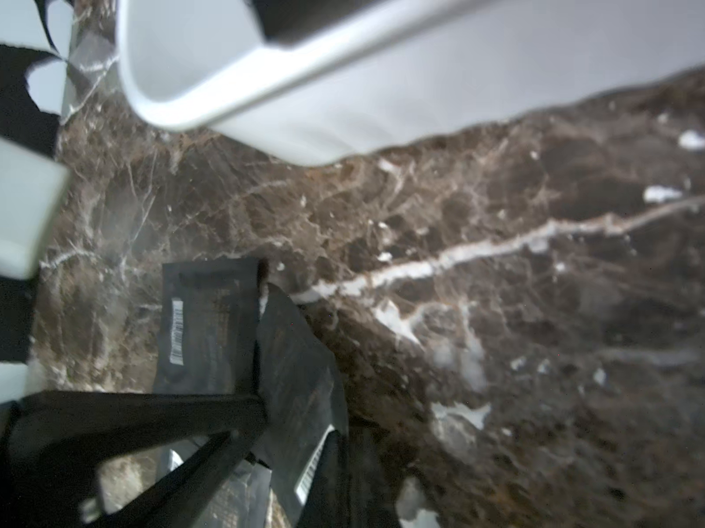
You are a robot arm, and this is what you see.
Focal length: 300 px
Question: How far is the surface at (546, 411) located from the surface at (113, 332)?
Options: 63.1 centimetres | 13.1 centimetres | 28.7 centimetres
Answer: 28.7 centimetres

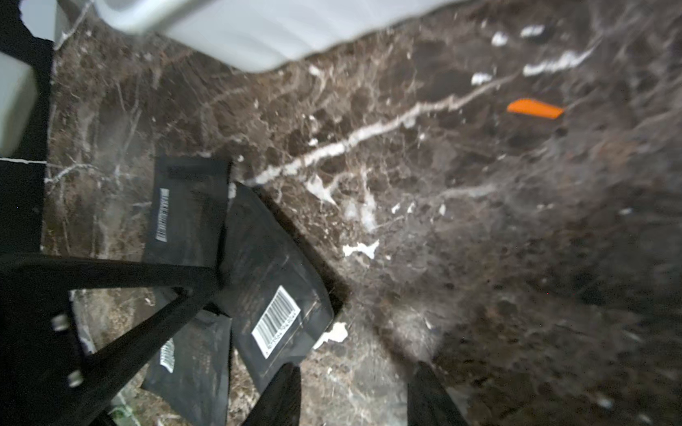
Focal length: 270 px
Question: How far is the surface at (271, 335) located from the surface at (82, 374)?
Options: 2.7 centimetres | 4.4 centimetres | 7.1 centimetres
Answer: 7.1 centimetres

